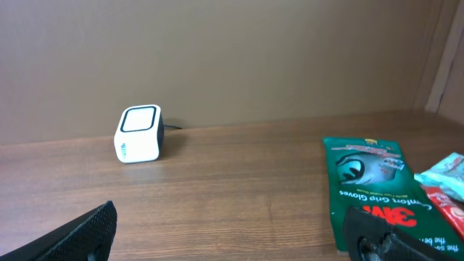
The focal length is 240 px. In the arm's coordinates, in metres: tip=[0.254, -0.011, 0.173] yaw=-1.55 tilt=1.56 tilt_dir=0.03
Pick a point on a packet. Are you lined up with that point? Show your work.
Packet: pixel (374, 185)
Where the gripper would land if lowered straight down: below the image
Gap right in the image ≈ 0.203 m
Gap up in the image ≈ 0.212 m
Image right, in the arm's axes = (cos(yaw), sin(yaw)) = (cos(-1.55), sin(-1.55)) = (0.021, -1.000)
Image up, in the arm's axes = (-sin(yaw), cos(yaw)) = (1.000, 0.021)
Move = gap right * image right + gap up * image up = 0.203 * (0.021, -1.000) + 0.212 * (1.000, 0.021) = (0.216, -0.199) m
Target = tip + move = (0.254, -0.011) + (0.216, -0.199) = (0.470, -0.210) m
Distance to move = sqrt(0.216^2 + (-0.199)^2) = 0.294 m
Lined up (within 0.02 m)? 0.294 >= 0.02, so no
